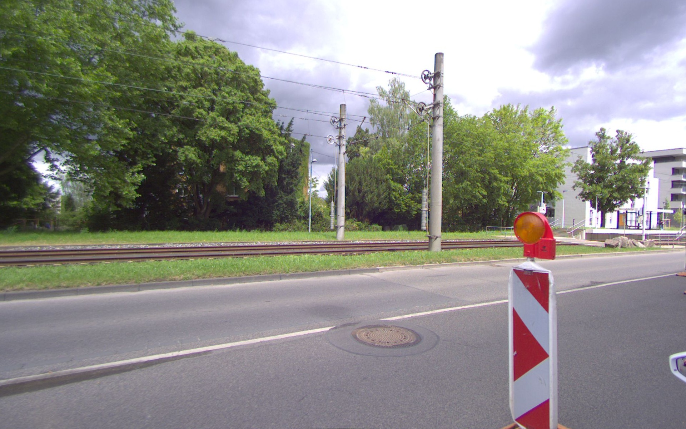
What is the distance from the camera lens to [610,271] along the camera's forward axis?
10795 millimetres

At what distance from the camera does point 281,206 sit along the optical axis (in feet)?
107

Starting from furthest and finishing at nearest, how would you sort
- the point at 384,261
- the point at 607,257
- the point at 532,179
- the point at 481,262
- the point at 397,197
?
the point at 532,179, the point at 397,197, the point at 607,257, the point at 481,262, the point at 384,261

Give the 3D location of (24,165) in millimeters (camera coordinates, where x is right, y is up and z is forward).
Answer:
(-19146, 2964, 20961)

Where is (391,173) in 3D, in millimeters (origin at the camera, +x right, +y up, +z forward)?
(5444, 4932, 41809)

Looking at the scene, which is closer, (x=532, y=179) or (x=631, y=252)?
(x=631, y=252)

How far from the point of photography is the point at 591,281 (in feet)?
28.8

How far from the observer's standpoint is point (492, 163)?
43.9 metres

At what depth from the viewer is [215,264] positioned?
845 centimetres

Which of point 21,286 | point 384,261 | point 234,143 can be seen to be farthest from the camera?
point 234,143

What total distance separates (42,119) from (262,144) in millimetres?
12642

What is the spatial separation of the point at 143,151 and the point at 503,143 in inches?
1518

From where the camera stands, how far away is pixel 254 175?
27.4 metres

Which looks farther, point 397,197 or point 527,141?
point 527,141

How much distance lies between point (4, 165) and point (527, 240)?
119 ft

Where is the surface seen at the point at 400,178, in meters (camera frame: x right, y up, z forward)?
(6.62, 4.48, 42.67)

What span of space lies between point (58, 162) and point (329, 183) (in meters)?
25.3

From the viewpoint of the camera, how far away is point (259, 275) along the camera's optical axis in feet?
27.7

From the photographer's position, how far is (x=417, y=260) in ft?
36.9

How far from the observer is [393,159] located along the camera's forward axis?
41.7 meters

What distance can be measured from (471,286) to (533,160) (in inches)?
1766

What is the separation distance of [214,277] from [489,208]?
46.6 metres
